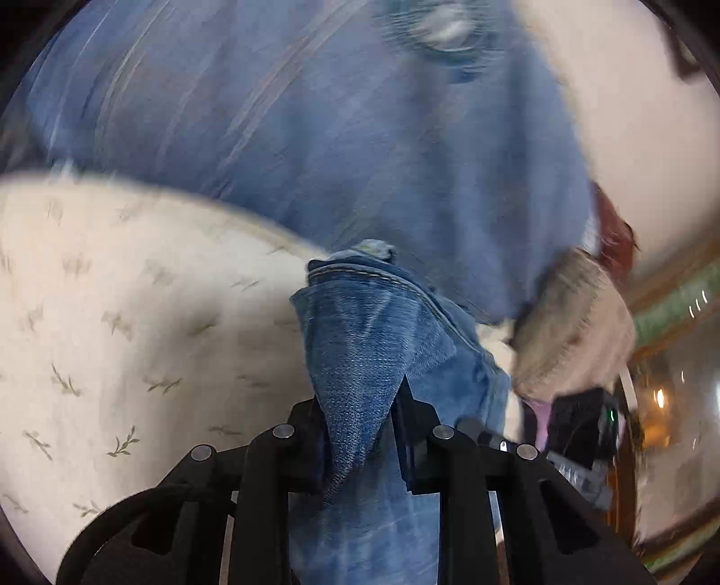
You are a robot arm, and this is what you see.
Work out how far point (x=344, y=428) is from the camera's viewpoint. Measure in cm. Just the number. 8.7
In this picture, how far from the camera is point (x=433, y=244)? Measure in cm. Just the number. 37.4
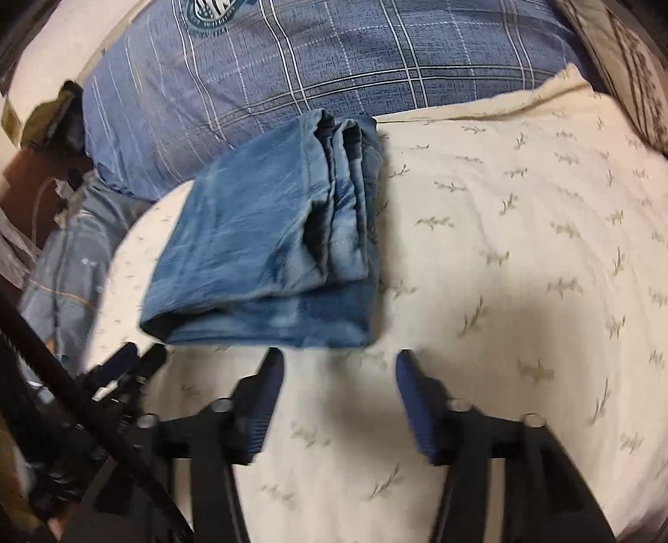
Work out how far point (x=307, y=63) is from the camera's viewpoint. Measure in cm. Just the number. 28.1
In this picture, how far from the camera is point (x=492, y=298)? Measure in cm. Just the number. 13.4
